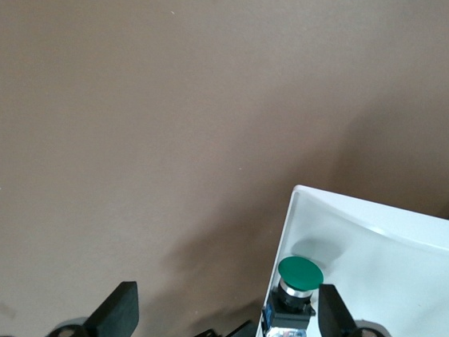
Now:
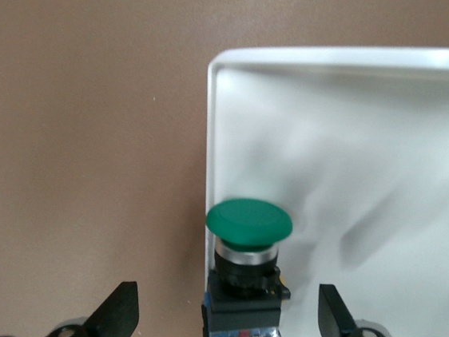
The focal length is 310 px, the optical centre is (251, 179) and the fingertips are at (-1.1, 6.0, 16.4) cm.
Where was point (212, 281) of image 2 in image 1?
[274, 299]
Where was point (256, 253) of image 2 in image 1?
[302, 292]
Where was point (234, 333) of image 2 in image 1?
[282, 329]
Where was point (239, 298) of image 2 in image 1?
[288, 312]
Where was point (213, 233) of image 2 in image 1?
[280, 274]
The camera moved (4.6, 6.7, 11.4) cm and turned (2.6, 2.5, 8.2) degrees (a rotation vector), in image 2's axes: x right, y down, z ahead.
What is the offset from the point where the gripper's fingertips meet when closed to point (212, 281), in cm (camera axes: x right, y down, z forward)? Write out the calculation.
In image 1: (274, 299)
Lens distortion: small
Without the rotation = (274, 299) rotated by (-2.6, -2.5, -8.2) degrees = (279, 311)
Parallax in x = 279 - 212 = 67 px
Pixels from centre = 279 - 251 = 28 px
Depth = (focal length * move right - pixels from centre * move ahead) / parallax = (310 * 4.6 - 28 * 11.4) / 67 = (1426 - 319.2) / 67 = 1106.8 / 67 = 16.5 cm
Right of the camera = (x - centre x) * depth / focal length = (212 - 251) * 16.5 / 310 = -2.1 cm
Down from the camera = (y - centre y) * depth / focal length = (281 - 179) * 16.5 / 310 = 5.4 cm
Offset = (right, down, depth) - fingertips = (-2.1, 5.4, 16.5) - (-1.1, 6.0, 16.4) = (-1.0, -0.6, 0.1) cm
If I closed now, would that point be between the fingertips? yes
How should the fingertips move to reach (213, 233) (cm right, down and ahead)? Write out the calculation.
In image 1: (280, 274)
Lens distortion: small
Without the rotation = (280, 274) rotated by (-2.6, -2.5, -8.2) degrees = (281, 285)
Parallax in x = 281 - 213 = 68 px
Pixels from centre = 281 - 251 = 30 px
Depth = (focal length * move right - pixels from centre * move ahead) / parallax = (310 * 4.6 - 30 * 11.4) / 68 = (1426 - 342) / 68 = 1084 / 68 = 15.9 cm
Right of the camera = (x - centre x) * depth / focal length = (213 - 251) * 15.9 / 310 = -1.9 cm
Down from the camera = (y - centre y) * depth / focal length = (233 - 179) * 15.9 / 310 = 2.8 cm
Offset = (right, down, depth) - fingertips = (-1.9, 2.8, 15.9) - (-1.1, 6.0, 16.4) = (-0.8, -3.2, -0.5) cm
If I closed now, would that point be between the fingertips? no
